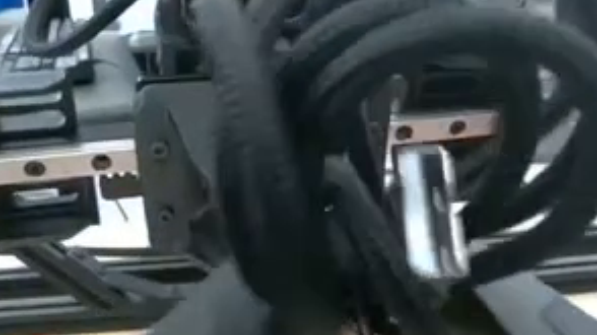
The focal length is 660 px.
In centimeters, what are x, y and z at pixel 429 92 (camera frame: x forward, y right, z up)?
(22.6, 4.5, 2.6)

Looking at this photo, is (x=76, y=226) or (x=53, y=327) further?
(x=53, y=327)

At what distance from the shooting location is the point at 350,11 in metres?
0.080

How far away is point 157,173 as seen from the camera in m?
0.202

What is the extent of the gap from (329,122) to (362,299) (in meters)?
0.025

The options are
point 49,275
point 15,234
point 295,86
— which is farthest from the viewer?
point 49,275

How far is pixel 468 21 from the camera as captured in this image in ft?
0.245

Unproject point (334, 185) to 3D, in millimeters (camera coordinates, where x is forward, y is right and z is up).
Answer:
(85, 4, -2)

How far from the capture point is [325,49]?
0.263 ft

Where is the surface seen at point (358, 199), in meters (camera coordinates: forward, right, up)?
(0.086, 0.008, -0.004)

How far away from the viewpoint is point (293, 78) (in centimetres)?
8.2

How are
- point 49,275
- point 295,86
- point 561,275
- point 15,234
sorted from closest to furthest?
point 295,86 < point 15,234 < point 49,275 < point 561,275

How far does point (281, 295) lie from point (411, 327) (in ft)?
0.065

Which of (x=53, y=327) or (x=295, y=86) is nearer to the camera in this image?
(x=295, y=86)

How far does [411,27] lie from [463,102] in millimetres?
160

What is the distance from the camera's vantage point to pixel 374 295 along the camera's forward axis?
0.293ft

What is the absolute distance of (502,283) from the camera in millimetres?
80

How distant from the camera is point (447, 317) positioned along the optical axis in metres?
0.084

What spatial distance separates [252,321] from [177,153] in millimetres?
131

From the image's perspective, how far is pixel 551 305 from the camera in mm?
74
